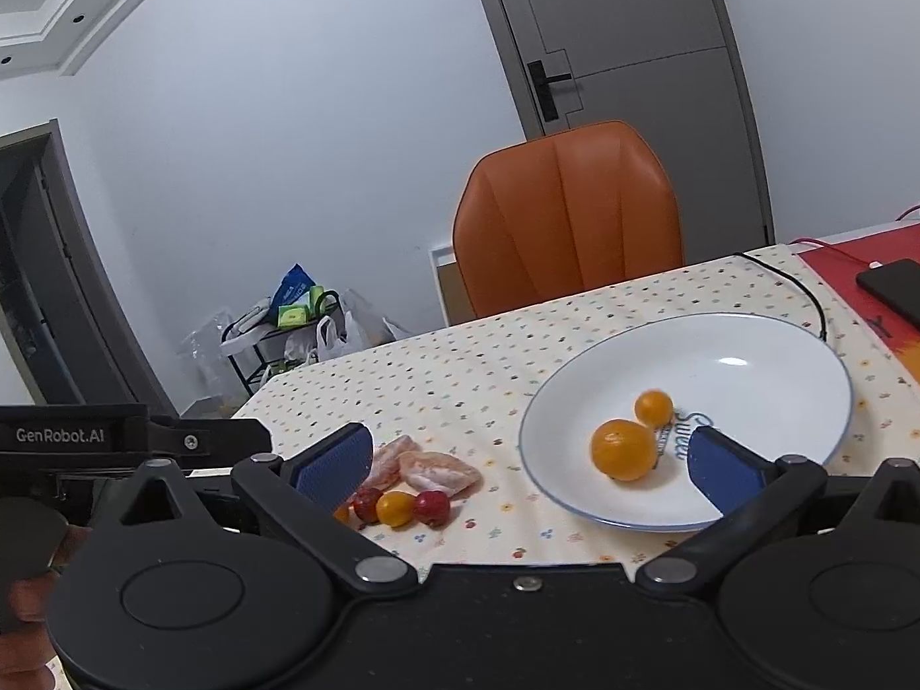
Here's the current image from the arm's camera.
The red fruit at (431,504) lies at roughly 29.6 cm from the camera.
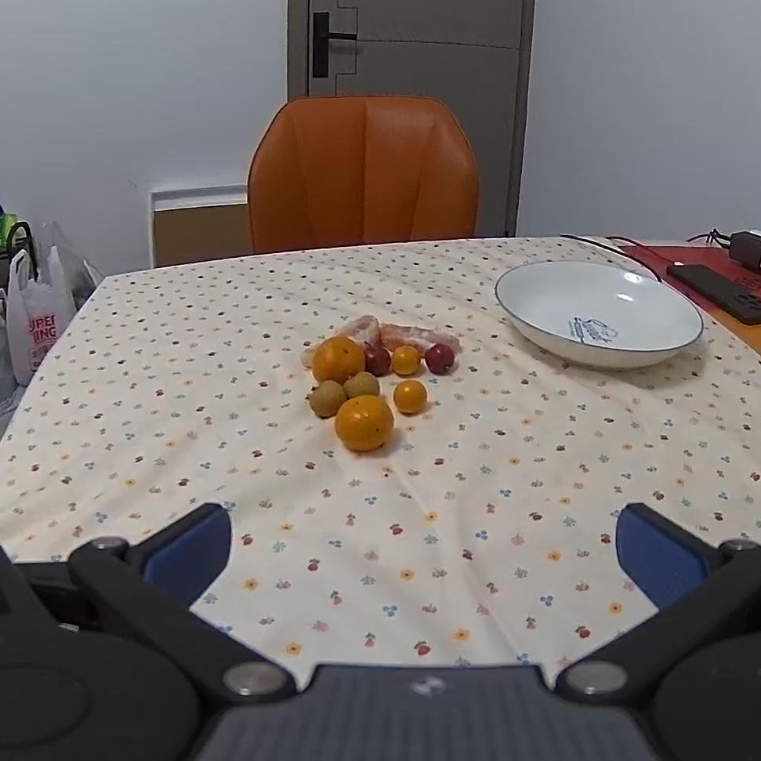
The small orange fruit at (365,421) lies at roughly 38.9 cm from the camera.
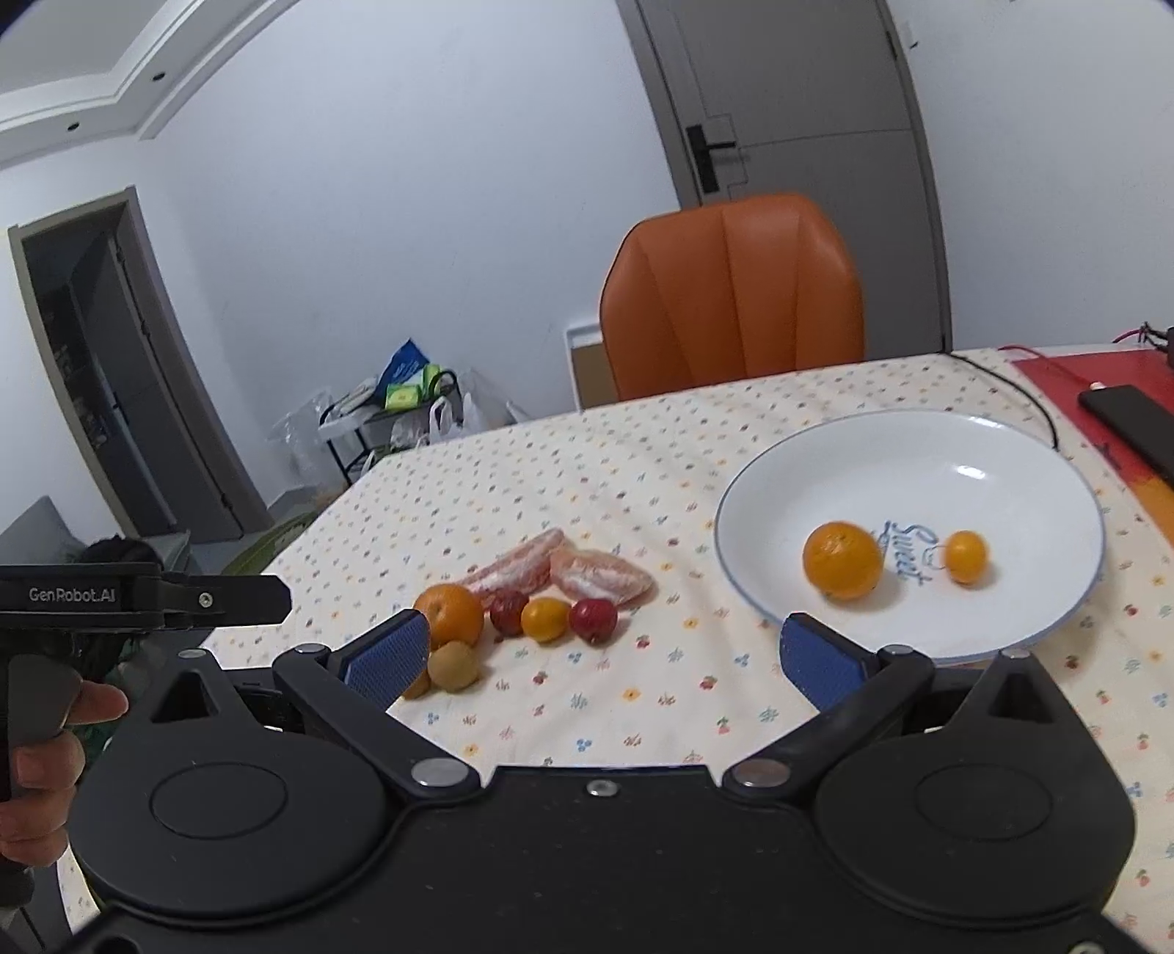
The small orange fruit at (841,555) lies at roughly 23.1 cm from the camera.
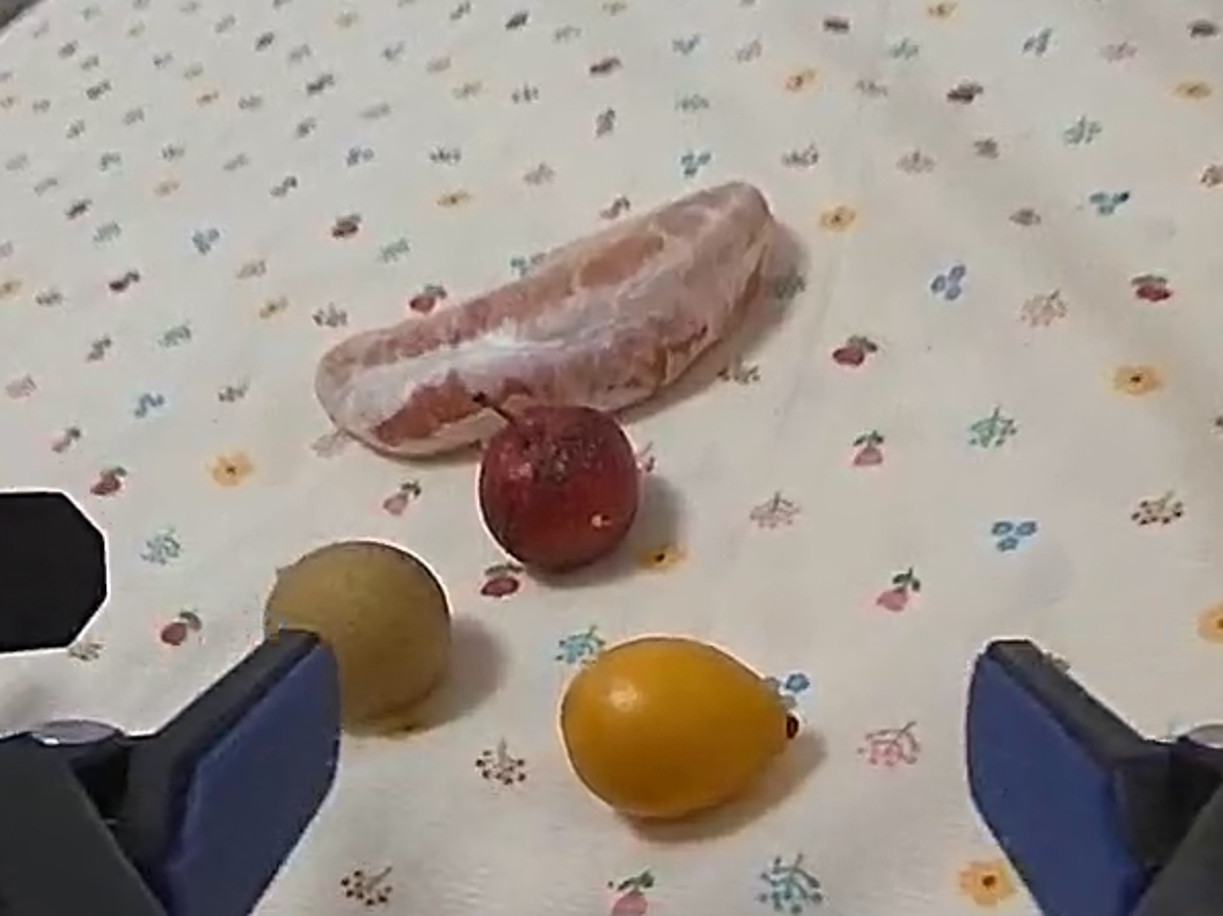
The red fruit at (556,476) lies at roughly 23.3 cm from the camera.
